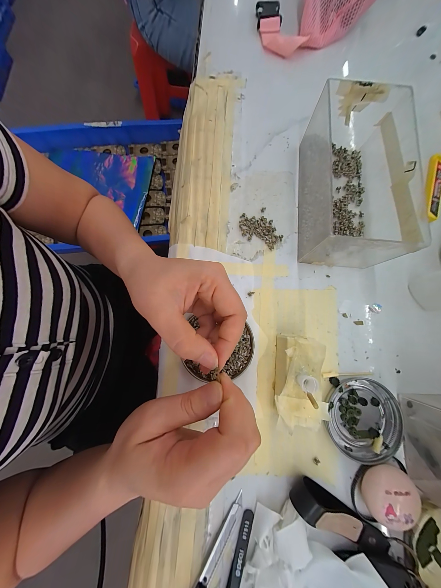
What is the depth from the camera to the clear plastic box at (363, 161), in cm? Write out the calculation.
Edge pixels: (363, 80), (363, 268)
True size across the line of sight: about 21.3 cm
Size in pixels = 268 - 80 = 188 px
Focal length: about 190 px
Depth = focal length * true size / size in pixels = 190 * 21.3 / 188 = 21.5 cm
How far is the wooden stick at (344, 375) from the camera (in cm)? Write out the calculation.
Edge pixels: (322, 375), (372, 373)
True size across the line of sight: about 5.6 cm
Size in pixels = sqrt((372 - 322)^2 + (375 - 373)^2) = 50 px
Depth = focal length * true size / size in pixels = 190 * 5.6 / 50 = 21.3 cm
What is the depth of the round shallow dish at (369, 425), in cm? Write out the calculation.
Edge pixels: (364, 376), (364, 464)
True size across the line of sight: about 9.3 cm
Size in pixels = 464 - 376 = 88 px
Depth = focal length * true size / size in pixels = 190 * 9.3 / 88 = 20.1 cm
